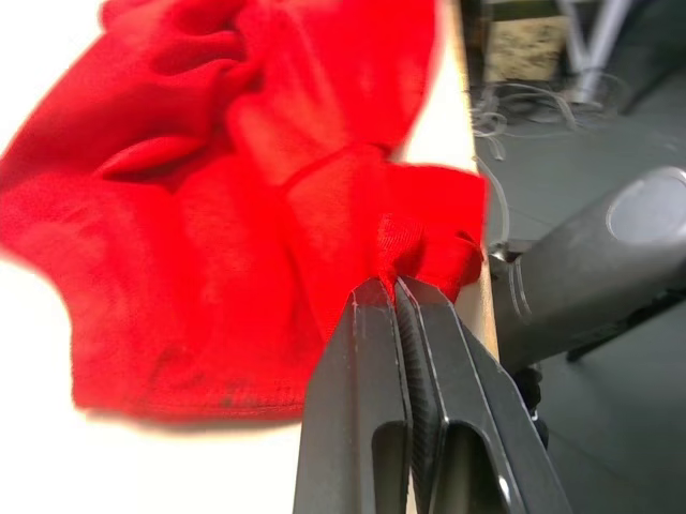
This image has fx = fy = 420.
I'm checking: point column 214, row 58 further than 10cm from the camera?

yes

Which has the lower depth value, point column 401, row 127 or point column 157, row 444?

point column 157, row 444

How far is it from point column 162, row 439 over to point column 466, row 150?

18.1cm

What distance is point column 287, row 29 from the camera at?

19.1cm

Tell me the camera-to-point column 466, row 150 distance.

21.2cm

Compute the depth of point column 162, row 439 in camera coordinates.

12.4cm

